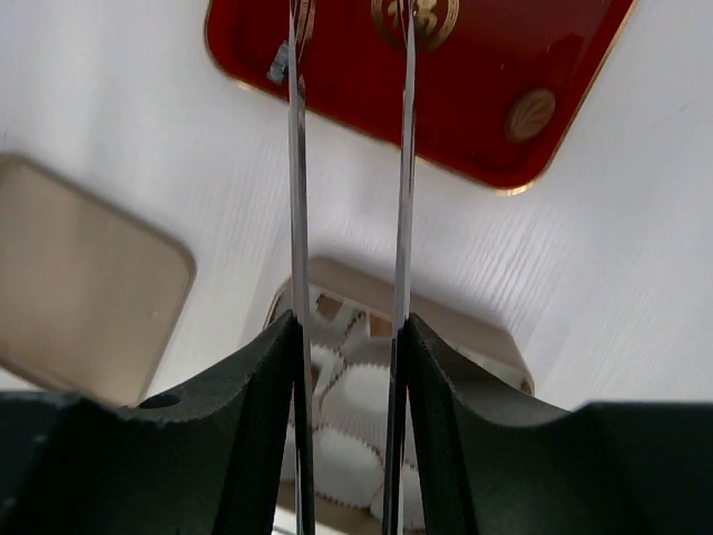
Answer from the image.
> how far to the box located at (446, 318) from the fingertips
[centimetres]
17.8 centimeters
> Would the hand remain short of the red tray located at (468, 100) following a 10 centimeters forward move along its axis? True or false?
true
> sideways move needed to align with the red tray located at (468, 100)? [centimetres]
right 7.5 centimeters
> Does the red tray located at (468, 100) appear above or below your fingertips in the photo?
above
